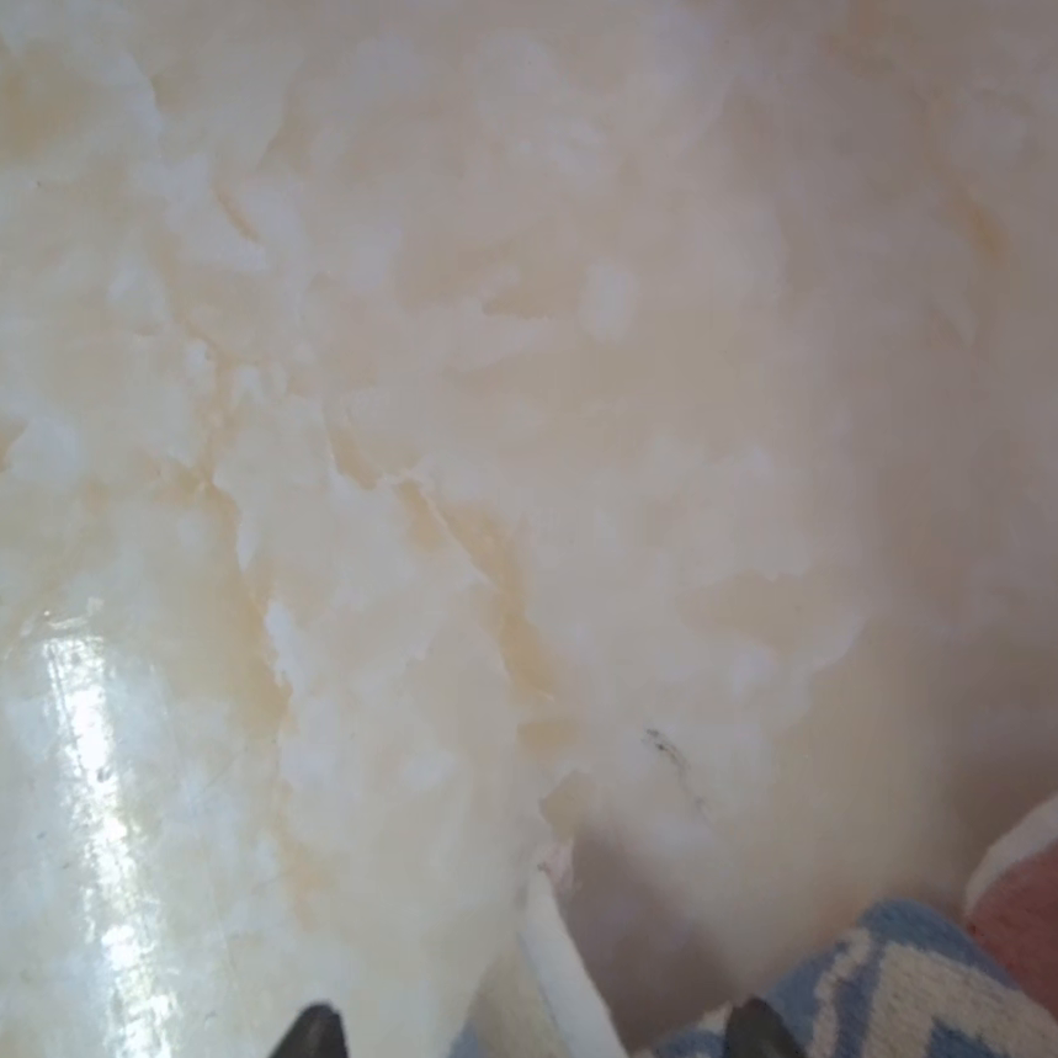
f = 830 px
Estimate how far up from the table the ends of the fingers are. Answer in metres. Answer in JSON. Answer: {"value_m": 0.058}
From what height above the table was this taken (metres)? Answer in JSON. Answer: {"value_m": 0.161}
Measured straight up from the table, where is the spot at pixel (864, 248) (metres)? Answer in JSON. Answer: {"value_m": 0.000}
